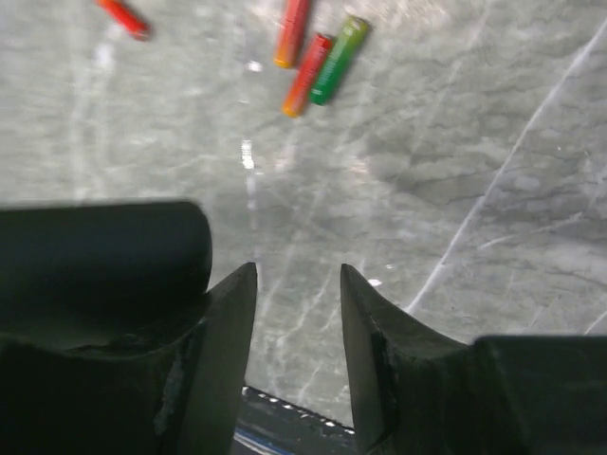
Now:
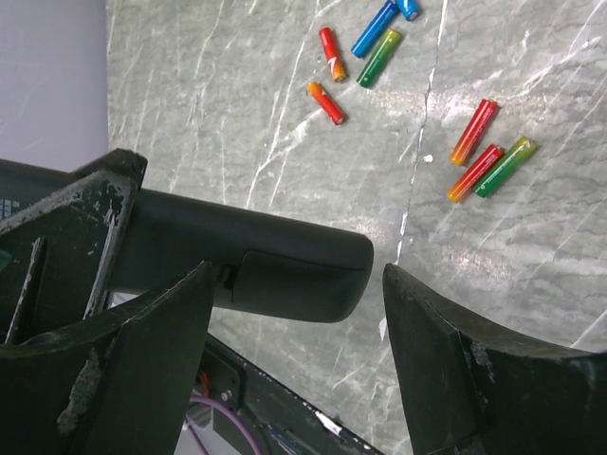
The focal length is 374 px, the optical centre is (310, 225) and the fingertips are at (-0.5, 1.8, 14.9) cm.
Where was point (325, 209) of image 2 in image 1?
[162, 155]
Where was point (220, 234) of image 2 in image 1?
out of view
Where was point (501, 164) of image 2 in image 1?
[333, 58]
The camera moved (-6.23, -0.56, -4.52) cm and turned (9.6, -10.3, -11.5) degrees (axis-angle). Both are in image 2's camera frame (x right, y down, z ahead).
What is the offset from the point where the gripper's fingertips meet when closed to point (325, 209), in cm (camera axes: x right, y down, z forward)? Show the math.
In image 1: (162, 155)
Lens distortion: small
Corrected for the turn = (162, 155) rotated by (-9.6, 10.3, 11.5) degrees = (247, 200)
Disparity in x = 247 - 325 = -78 px
Pixels from centre = 247 - 310 = -63 px
Depth = (focal length · move right - pixels from centre · move ahead) / disparity = (374 · (-6.23) - (-63) · (-4.52)) / (-78) = (-2330.02 - 284.76) / (-78) = -2614.78 / (-78) = 33.5 cm
Right of the camera = (x - centre x) · depth / focal length = (325 - 310) · 33.5 / 374 = 1.3 cm
Down from the camera = (y - centre y) · depth / focal length = (209 - 225) · 33.5 / 374 = -1.4 cm
Offset = (right, down, depth) - fingertips = (1.3, -1.4, 33.5) - (-0.5, 1.8, 14.9) = (1.8, -3.2, 18.6) cm
Between the fingers? no
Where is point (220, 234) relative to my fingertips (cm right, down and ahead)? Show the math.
In image 1: out of view, so can't triangulate
Depth ≈ 15.0 cm
Right of the camera = (x - centre x) · depth / focal length = (220 - 310) · 15.0 / 374 = -3.6 cm
Down from the camera = (y - centre y) · depth / focal length = (234 - 225) · 15.0 / 374 = 0.4 cm
Offset = (right, down, depth) - fingertips = (-3.6, 0.4, 15.0) - (-0.5, 1.8, 14.9) = (-3.1, -1.4, 0.1) cm
Between the fingers? maybe
